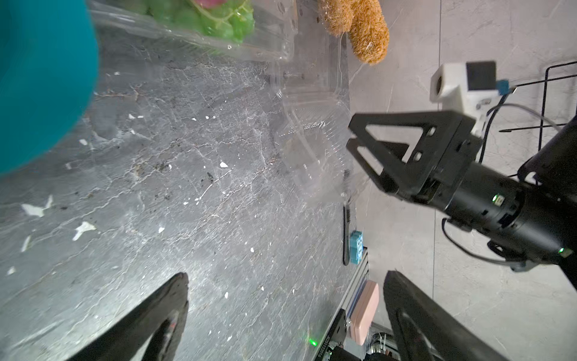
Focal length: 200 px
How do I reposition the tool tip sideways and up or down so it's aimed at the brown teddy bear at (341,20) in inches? 3.3 right, 5.7 up
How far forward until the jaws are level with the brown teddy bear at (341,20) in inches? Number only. 12.5
